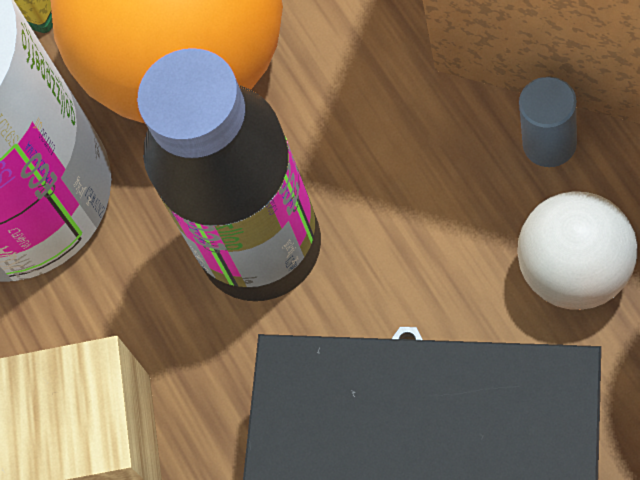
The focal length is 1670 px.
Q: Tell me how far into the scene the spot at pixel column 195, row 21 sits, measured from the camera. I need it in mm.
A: 564 millimeters.
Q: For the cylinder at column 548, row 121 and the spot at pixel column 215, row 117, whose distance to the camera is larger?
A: The cylinder at column 548, row 121.
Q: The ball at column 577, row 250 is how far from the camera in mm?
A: 544 millimeters.
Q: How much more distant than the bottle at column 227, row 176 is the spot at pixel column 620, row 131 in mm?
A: 89 millimeters.
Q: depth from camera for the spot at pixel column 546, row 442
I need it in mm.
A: 509 millimeters.
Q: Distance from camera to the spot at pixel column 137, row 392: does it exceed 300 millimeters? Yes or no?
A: Yes.
